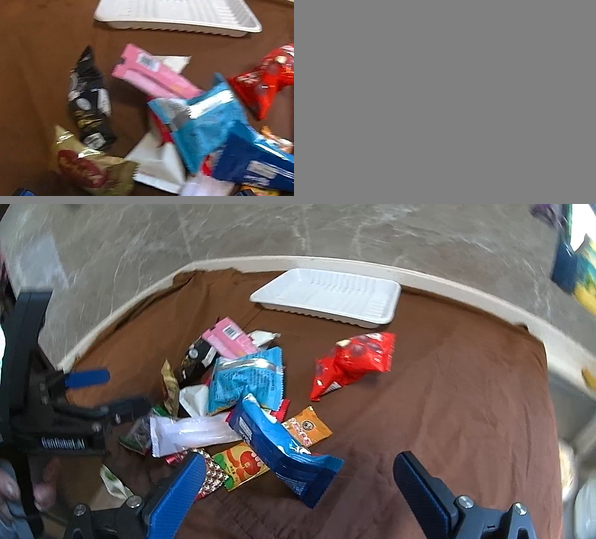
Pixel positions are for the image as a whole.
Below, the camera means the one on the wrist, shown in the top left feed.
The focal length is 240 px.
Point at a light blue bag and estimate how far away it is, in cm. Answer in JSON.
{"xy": [203, 123], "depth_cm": 19.1}
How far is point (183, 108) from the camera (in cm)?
19.5
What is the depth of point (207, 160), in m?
0.194
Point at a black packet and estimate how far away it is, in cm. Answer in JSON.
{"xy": [89, 100], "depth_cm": 21.5}
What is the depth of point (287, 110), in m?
0.251
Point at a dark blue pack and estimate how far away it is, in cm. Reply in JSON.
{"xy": [269, 168], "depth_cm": 17.6}
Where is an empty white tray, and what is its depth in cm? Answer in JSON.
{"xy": [176, 7], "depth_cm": 39.0}
